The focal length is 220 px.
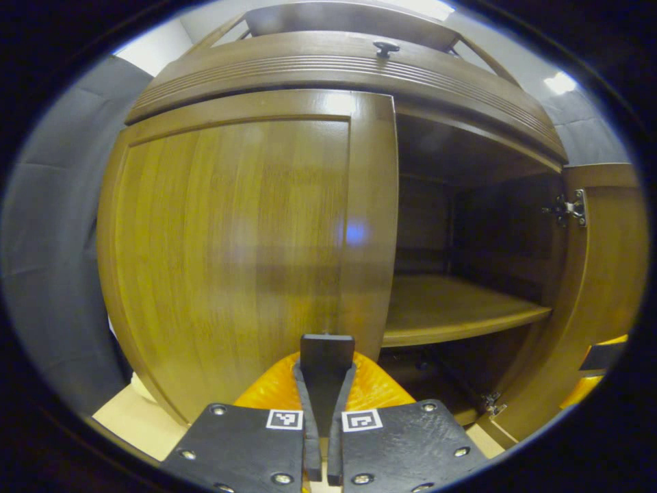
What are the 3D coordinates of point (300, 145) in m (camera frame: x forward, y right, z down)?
(0.140, -0.020, -0.082)

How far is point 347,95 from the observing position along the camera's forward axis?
0.136 metres

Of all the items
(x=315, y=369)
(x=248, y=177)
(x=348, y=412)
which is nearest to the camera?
(x=348, y=412)

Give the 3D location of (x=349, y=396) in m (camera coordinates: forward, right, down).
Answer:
(0.082, 0.011, 0.082)

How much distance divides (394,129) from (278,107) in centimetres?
9.1

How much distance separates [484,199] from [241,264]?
483mm

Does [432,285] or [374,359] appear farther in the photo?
[432,285]

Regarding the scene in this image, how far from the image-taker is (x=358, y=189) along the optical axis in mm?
145

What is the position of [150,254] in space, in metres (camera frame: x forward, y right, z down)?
(0.143, -0.153, 0.007)

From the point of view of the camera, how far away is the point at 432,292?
0.334m

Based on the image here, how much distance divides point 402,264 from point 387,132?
43.8 cm

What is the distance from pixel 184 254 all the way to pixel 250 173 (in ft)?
0.285

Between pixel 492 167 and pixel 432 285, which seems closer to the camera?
pixel 492 167

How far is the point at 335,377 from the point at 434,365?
537mm

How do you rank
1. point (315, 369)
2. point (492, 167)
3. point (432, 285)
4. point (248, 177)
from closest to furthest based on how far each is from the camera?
point (315, 369)
point (248, 177)
point (492, 167)
point (432, 285)

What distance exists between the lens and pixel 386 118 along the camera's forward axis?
139 mm

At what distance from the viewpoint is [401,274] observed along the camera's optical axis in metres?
0.504

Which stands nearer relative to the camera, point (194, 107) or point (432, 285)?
point (194, 107)

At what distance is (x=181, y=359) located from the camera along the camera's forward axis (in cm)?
15.3

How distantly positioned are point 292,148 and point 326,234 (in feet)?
0.245

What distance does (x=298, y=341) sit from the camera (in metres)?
0.154

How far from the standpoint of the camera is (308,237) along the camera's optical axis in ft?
0.486

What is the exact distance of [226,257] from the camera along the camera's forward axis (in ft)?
0.480
